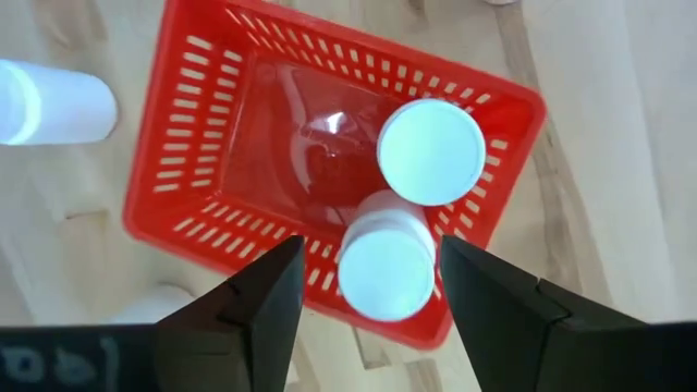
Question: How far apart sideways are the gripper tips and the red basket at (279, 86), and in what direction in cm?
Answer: left by 4.8 cm

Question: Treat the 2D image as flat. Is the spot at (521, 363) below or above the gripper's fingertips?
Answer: below

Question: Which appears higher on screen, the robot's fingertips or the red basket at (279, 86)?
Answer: the red basket at (279, 86)

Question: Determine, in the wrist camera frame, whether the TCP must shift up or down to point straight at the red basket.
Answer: up

